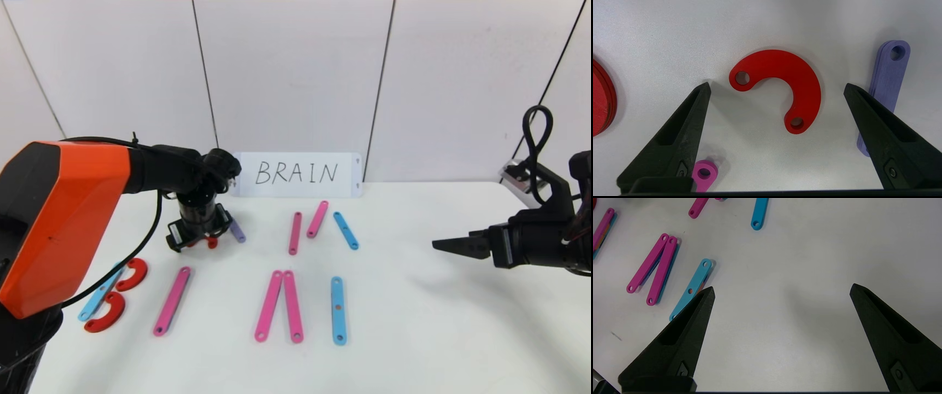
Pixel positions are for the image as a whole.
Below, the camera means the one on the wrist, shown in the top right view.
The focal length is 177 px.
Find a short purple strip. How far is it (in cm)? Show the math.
Location: (886, 93)
Edge pixels: (873, 69), (903, 78)
Size in pixels = √((903 − 873)² + (78 − 69)²) = 31 px
Actual size ≈ 2.0 cm
Depth = focal length × actual size ÷ size in pixels = 177 × 2.0 ÷ 31 = 11.4 cm
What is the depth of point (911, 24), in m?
0.120
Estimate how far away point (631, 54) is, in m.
0.119
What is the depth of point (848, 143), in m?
0.142
